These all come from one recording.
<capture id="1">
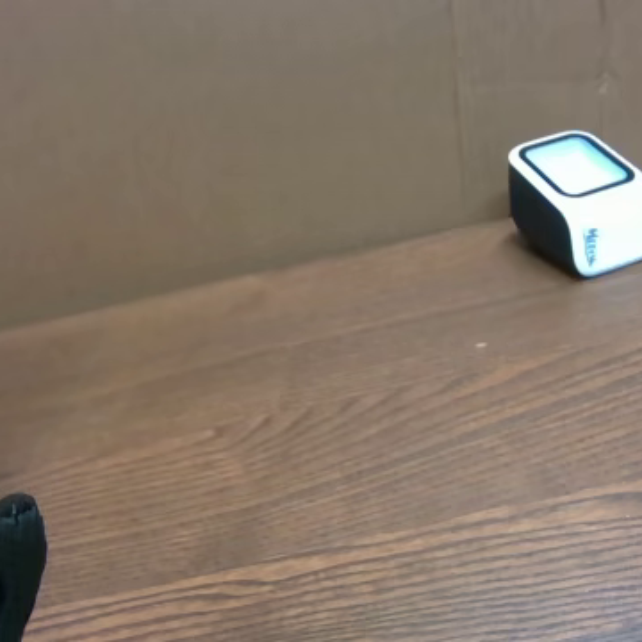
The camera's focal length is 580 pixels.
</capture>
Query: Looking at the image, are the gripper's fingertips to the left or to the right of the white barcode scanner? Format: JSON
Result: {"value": "left"}
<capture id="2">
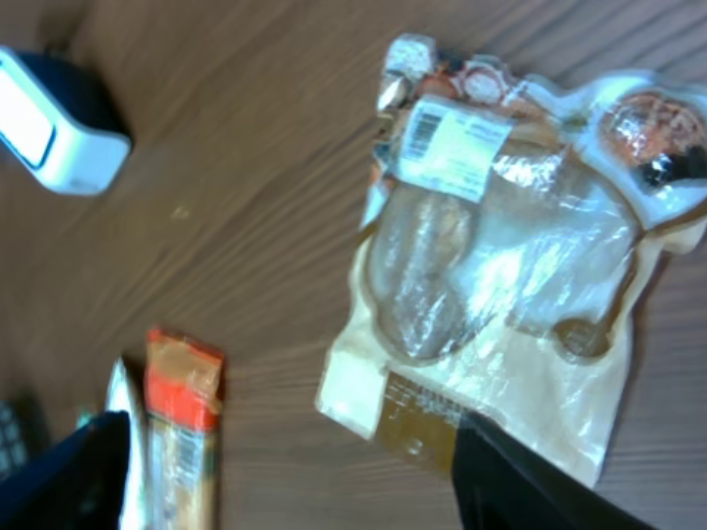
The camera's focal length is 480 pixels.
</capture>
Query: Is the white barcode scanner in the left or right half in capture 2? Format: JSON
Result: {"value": "left"}
